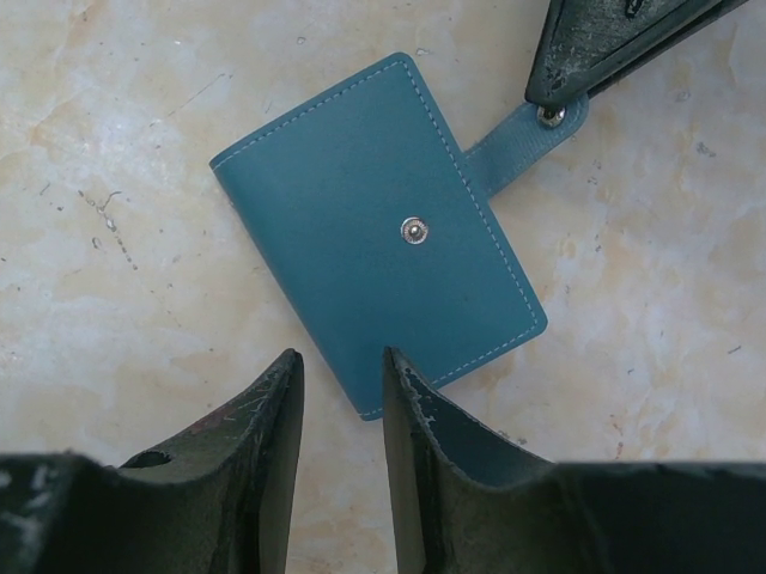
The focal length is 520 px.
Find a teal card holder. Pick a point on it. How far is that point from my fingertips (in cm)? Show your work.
Where the fingertips would meet: at (342, 362), depth ~ 14.9 cm
Teal card holder: at (357, 188), depth ~ 16.6 cm
Ahead = object depth - fingertip depth = 16.6 - 14.9 = 1.7 cm
Right of the fingertips ~ 0.4 cm
Down from the fingertips ~ -5.3 cm
Total distance = sqrt(ahead**2 + right**2 + down**2) = sqrt(1.7**2 + 0.4**2 + (-5.3)**2) = 5.6 cm
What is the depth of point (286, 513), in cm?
11.7
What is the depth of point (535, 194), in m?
0.21
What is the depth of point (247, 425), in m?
0.09
